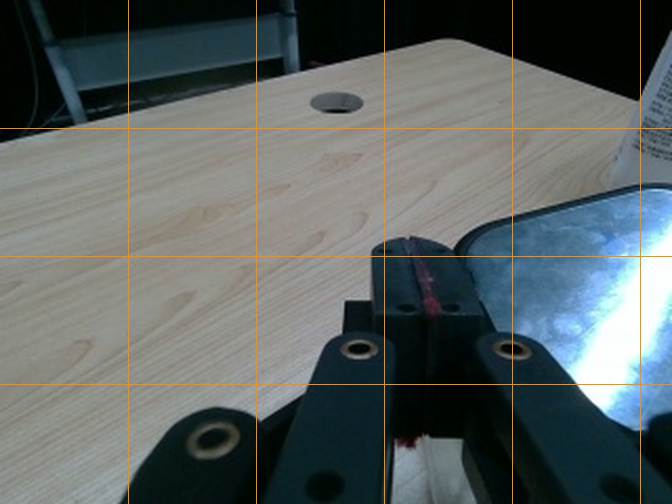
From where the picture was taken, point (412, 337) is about 8.0 cm away.
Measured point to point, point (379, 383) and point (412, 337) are 1.8 cm apart.
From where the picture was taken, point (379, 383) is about 6.4 cm away.
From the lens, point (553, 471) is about 4.7 cm away.
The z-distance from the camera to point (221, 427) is 5.9 cm.
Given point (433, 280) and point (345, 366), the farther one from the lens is point (433, 280).
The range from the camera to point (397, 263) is 10.3 cm.
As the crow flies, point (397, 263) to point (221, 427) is 5.6 cm.
